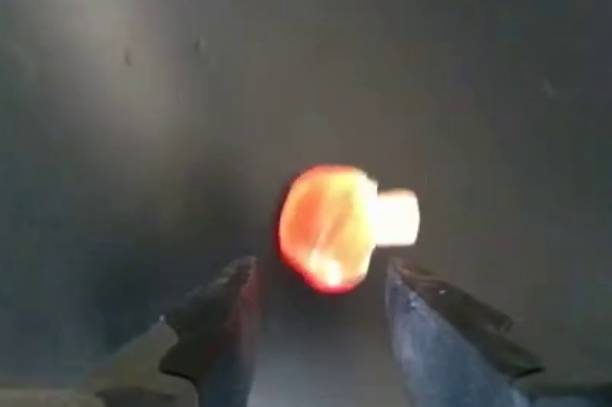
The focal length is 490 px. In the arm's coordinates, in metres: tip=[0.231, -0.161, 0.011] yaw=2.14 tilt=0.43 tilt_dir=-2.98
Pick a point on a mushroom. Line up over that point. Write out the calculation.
Mushroom: pixel (343, 229)
Where the gripper would land: (315, 276)
Gap right in the image: about 0.008 m
Gap up in the image: about 0.012 m
Image right, in the arm's axes = (cos(yaw), sin(yaw)) = (cos(2.14), sin(2.14)) = (-0.539, 0.842)
Image up, in the arm's axes = (-sin(yaw), cos(yaw)) = (-0.842, -0.539)
Move = gap right * image right + gap up * image up = 0.008 * (-0.539, 0.842) + 0.012 * (-0.842, -0.539) = (-0.014, 0.000) m
Target = tip + move = (0.231, -0.161) + (-0.014, 0.000) = (0.217, -0.161) m
Distance to move = sqrt((-0.014)^2 + 0.000^2) = 0.014 m
Lined up before moving (within 0.02 m)? 0.014 < 0.02, so yes
